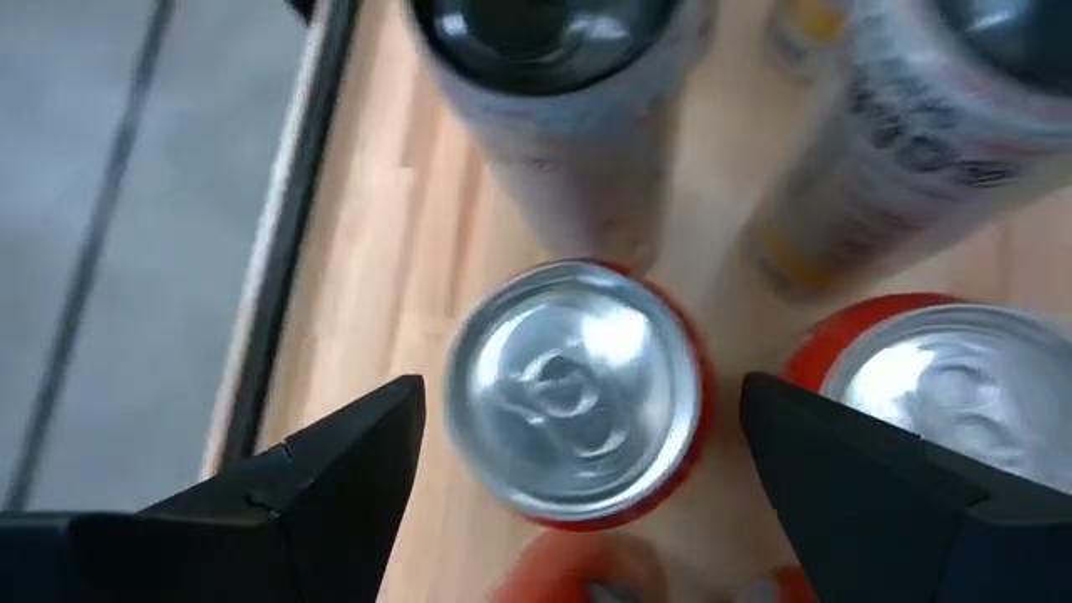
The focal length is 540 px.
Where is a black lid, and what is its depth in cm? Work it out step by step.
Pixel: (533, 47)
Edges: (432, 47), (647, 47)
Span in pixels = 647 − 432 = 215 px
Actual span ≈ 3.9 cm
Depth = focal length × actual span / span in pixels = 540 × 3.9 / 215 = 9.8 cm
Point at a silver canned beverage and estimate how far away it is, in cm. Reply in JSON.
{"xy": [560, 69], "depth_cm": 9.5}
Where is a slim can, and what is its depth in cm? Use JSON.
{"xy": [950, 367], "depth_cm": 10.3}
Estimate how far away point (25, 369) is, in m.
1.538
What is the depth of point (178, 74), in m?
1.631
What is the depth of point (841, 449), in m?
0.077
